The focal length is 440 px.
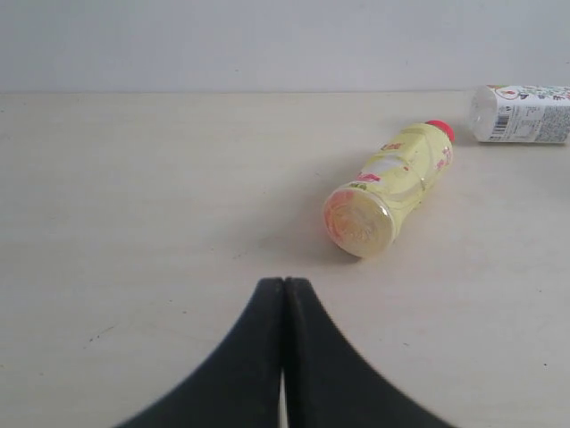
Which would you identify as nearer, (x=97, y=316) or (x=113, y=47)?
(x=97, y=316)

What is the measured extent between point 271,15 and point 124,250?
0.385 meters

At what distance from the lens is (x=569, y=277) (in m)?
0.365

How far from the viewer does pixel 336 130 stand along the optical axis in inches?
22.30

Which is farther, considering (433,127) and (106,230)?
(433,127)

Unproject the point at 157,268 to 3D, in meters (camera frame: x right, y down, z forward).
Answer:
(-0.104, 0.044, 0.362)

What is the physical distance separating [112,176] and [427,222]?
325mm

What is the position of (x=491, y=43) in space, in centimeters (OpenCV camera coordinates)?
(30.1, -24.9, 63.7)

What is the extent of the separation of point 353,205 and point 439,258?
10.3 centimetres

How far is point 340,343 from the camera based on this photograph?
0.085 metres

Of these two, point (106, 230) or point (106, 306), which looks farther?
point (106, 230)

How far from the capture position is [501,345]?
312mm

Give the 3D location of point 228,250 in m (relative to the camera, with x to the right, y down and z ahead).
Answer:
(-0.049, 0.031, 0.380)

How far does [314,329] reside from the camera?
3.52 inches

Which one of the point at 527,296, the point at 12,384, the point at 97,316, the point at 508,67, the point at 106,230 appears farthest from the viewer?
the point at 508,67

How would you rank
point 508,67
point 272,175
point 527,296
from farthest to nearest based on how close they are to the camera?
1. point 508,67
2. point 272,175
3. point 527,296

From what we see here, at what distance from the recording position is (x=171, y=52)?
61.0cm

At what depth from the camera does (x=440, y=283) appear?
1.166 ft

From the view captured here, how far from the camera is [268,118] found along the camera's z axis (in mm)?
589

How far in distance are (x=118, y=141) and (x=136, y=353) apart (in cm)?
30.8

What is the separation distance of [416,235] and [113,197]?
0.965 feet

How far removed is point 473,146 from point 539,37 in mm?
245

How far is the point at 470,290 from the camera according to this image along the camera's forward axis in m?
0.351
